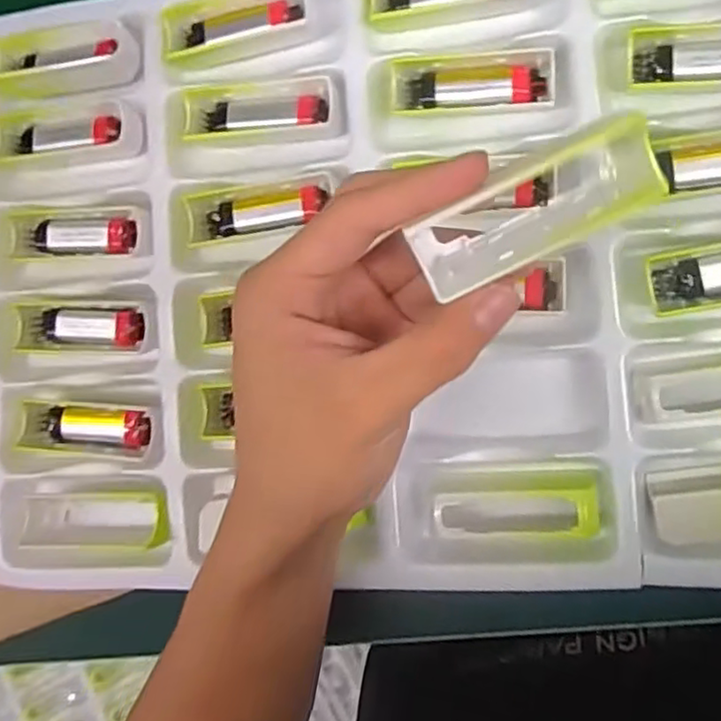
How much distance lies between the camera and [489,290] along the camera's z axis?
204mm

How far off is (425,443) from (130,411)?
15.6cm

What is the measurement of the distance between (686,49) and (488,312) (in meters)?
0.18

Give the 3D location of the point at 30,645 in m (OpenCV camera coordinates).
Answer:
(-0.187, 0.160, 0.443)

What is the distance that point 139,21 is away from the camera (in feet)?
1.19

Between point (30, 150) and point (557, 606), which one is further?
point (30, 150)

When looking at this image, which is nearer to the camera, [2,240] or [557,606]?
[557,606]

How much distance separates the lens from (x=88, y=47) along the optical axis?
1.228ft

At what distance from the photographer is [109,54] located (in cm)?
36.7

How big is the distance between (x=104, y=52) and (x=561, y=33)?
0.811 feet

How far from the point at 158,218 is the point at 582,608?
0.29 m

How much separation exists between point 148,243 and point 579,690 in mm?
311

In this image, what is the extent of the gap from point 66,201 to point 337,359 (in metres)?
0.25

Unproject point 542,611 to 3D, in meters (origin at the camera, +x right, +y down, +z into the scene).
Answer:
(0.093, 0.123, 0.346)

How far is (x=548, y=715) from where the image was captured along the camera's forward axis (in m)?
0.33

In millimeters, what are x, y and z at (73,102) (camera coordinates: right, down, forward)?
(-161, -149, 388)

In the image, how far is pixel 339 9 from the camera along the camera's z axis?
0.33 metres

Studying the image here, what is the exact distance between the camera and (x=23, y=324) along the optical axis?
0.39 m

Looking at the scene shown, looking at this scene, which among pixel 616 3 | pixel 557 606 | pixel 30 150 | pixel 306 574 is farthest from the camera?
pixel 30 150

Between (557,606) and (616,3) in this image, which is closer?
(616,3)

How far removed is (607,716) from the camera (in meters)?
0.32

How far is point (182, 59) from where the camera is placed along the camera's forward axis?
35.1 centimetres

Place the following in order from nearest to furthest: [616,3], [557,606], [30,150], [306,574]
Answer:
[306,574] < [616,3] < [557,606] < [30,150]
